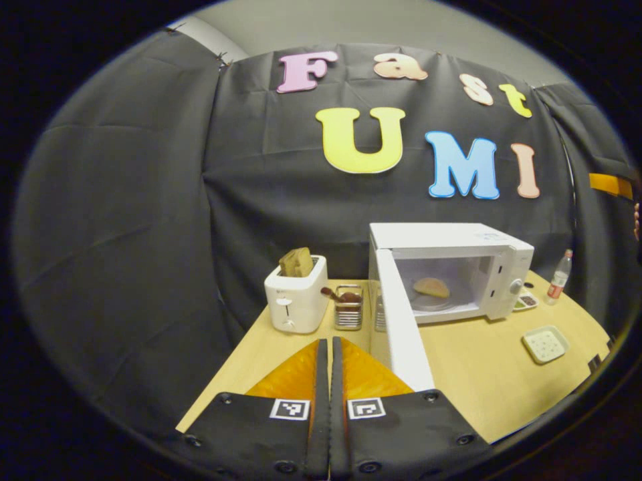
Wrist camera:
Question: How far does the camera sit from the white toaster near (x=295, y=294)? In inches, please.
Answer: 19.3 inches.

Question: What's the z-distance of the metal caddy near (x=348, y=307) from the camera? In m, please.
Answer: 0.530 meters.

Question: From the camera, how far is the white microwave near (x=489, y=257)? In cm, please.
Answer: 44.8 centimeters.

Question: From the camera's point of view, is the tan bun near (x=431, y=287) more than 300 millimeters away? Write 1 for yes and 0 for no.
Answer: 1

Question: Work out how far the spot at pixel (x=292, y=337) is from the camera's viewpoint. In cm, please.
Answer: 52.8 centimeters.

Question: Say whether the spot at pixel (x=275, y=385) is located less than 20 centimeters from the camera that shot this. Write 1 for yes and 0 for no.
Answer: 1

